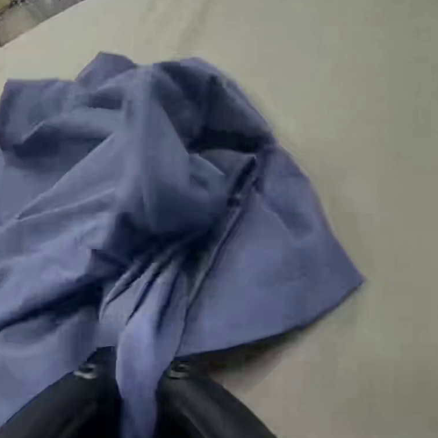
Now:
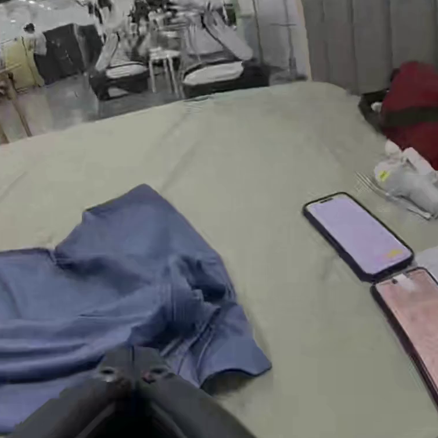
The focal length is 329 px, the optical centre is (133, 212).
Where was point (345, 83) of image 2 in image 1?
out of view
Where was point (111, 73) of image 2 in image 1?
out of view
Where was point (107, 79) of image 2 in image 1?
out of view
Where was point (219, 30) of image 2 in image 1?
out of view
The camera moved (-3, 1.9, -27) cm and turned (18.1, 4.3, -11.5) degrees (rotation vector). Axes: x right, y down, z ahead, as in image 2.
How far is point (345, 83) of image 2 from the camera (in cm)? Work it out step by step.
In image 1: out of view, so can't triangulate
Depth ~ 81.1 cm
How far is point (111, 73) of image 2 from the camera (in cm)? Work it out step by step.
In image 1: out of view, so can't triangulate
Depth ~ 362.3 cm
